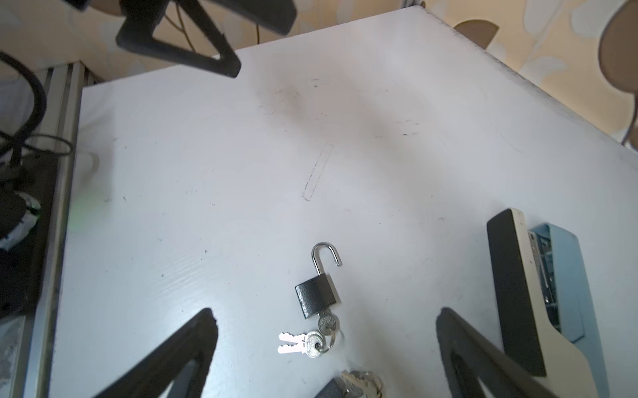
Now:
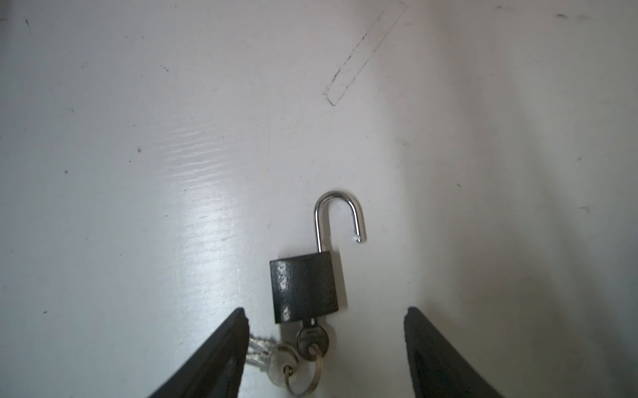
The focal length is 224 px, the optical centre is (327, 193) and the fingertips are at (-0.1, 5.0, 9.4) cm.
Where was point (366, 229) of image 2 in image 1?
[340, 258]
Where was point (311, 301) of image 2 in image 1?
[319, 301]
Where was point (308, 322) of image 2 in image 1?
[322, 314]
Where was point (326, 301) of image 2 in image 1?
[328, 299]
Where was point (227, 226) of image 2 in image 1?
[265, 278]
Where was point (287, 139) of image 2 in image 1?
[288, 224]
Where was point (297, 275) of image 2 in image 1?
[309, 289]
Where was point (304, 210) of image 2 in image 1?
[305, 257]
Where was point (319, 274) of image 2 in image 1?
[321, 285]
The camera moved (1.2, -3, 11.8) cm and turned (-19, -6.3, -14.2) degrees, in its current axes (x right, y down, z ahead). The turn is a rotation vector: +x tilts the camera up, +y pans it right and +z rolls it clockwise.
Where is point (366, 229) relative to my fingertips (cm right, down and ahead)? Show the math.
In image 1: (340, 258)
Lens distortion: small, but non-square pixels can throw off triangulation
Depth ~ 12.7 cm
Right of the camera = (x - centre x) * depth / focal length = (366 - 327) * 12.7 / 224 = 2.2 cm
Down from the camera = (y - centre y) * depth / focal length = (229 - 193) * 12.7 / 224 = 2.0 cm
From the fingertips = (right, down, depth) - fingertips = (2.2, 2.0, 12.7) - (-0.1, 5.0, 9.4) = (2.3, -3.0, 3.3) cm
Would the fingertips close on that exact spot? no
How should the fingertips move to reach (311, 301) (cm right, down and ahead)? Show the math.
In image 1: (319, 301)
Lens distortion: small, but non-square pixels can throw off triangulation
Depth ~ 10.8 cm
Right of the camera ~ -0.7 cm
Down from the camera ~ 4.9 cm
From the fingertips = (right, down, depth) - fingertips = (-0.7, 4.9, 10.8) - (-0.1, 5.0, 9.4) = (-0.6, -0.1, 1.4) cm
Would the fingertips close on that exact spot? maybe
